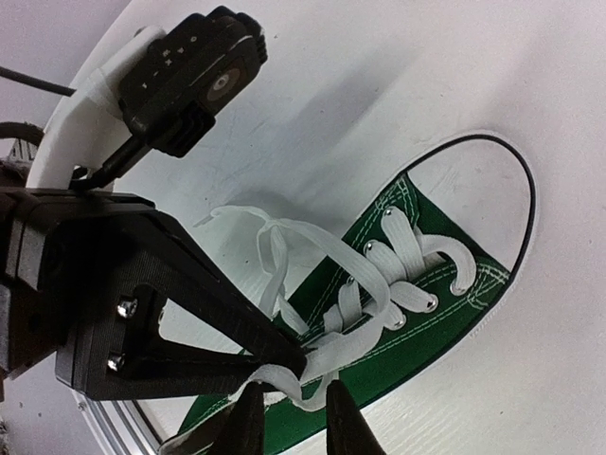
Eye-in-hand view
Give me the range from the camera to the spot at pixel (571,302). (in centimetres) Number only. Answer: 14
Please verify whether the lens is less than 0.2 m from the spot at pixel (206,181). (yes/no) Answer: no
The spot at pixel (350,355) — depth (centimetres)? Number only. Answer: 11
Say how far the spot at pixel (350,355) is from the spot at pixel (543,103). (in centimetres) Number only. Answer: 19
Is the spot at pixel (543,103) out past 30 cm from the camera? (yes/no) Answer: no
